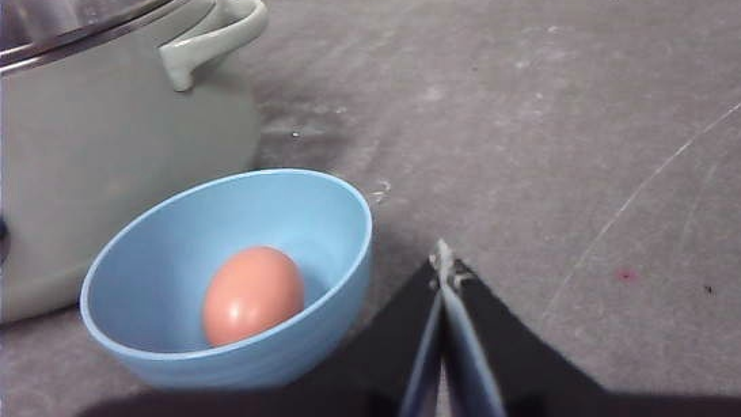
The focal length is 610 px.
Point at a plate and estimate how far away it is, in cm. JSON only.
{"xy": [341, 239], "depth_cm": 30.2}
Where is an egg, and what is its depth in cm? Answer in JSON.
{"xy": [251, 294], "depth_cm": 26.5}
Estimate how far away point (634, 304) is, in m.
0.28
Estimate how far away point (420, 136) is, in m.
0.44
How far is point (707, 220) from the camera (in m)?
0.33
